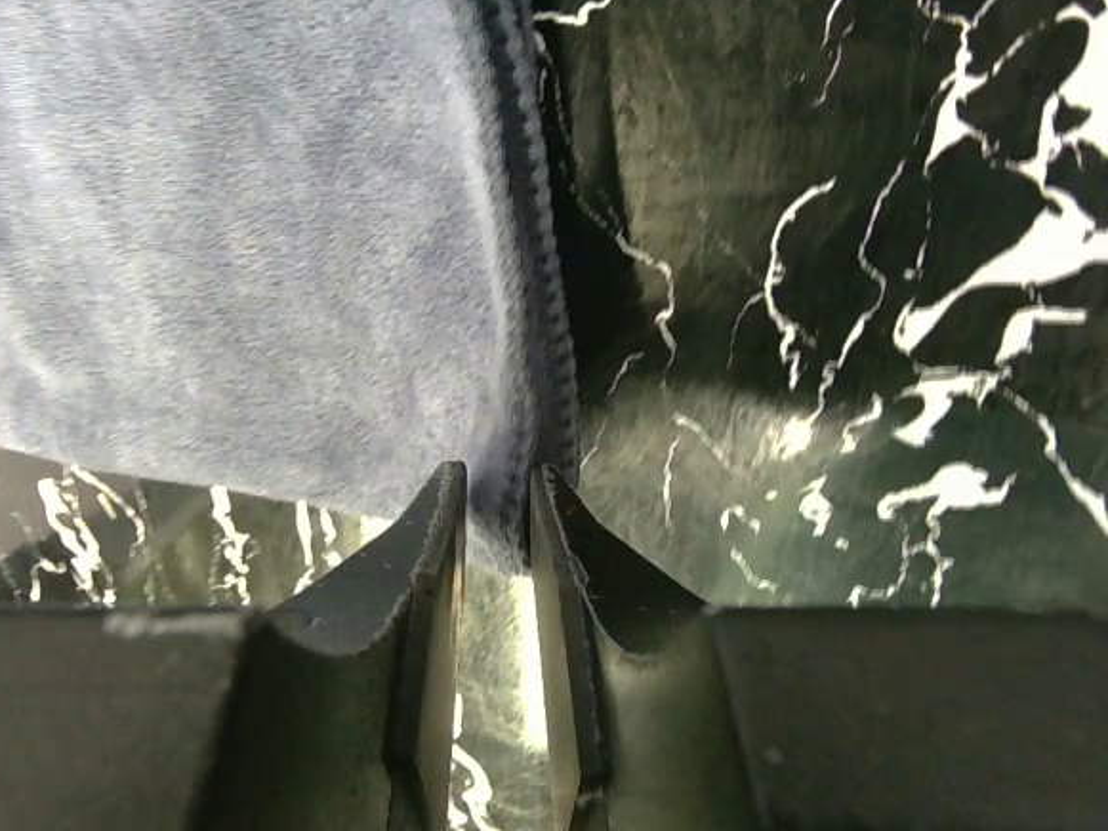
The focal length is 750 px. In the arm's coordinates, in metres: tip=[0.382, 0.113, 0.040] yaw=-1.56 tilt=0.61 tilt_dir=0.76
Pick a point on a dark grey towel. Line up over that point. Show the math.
Dark grey towel: at (220, 235)
Where the gripper would land: (502, 471)
Offset right in the picture ≈ -0.080 m
Offset up in the picture ≈ 0.039 m
Picture right, in the arm's axes = (cos(yaw), sin(yaw)) = (cos(-1.56), sin(-1.56)) = (0.011, -1.000)
Picture up, in the arm's axes = (-sin(yaw), cos(yaw)) = (1.000, 0.011)
Move = offset right × picture right + offset up × picture up = -0.080 × (0.011, -1.000) + 0.039 × (1.000, 0.011) = (0.038, 0.080) m
Goal = tip + move = (0.382, 0.113) + (0.038, 0.080) = (0.420, 0.193) m
Length of the move = √(0.038² + 0.080²) = 0.089 m
Lined up already (within 0.02 m)? 0.089 ≥ 0.02, so no
